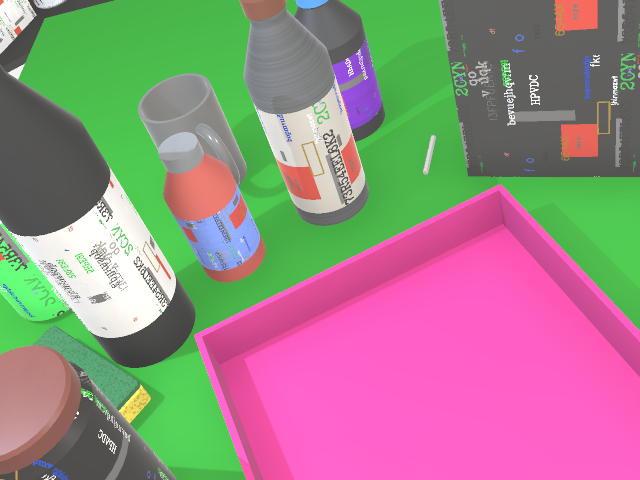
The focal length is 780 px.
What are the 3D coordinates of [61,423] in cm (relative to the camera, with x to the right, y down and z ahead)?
(-12.8, 9.1, 38.6)

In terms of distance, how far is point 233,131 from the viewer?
2.482 ft

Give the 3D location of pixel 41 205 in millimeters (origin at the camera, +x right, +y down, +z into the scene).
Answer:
(-166, -21, 464)

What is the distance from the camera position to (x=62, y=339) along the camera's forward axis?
23.35 inches

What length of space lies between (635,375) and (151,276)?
32.3cm

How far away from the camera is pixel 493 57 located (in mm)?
539

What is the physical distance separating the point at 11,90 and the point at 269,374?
0.25 metres

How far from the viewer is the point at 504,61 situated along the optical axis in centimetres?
53.9

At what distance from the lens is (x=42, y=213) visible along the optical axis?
46.8 cm

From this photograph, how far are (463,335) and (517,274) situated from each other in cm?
6.3

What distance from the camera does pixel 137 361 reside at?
581 millimetres

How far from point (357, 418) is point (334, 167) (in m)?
0.19

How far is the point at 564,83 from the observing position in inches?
21.25

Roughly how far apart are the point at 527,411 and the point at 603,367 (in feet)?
0.18

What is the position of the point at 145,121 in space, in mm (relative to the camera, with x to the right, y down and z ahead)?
(-143, -97, 640)

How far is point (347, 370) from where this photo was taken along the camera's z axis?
534mm

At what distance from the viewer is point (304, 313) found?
1.856 ft
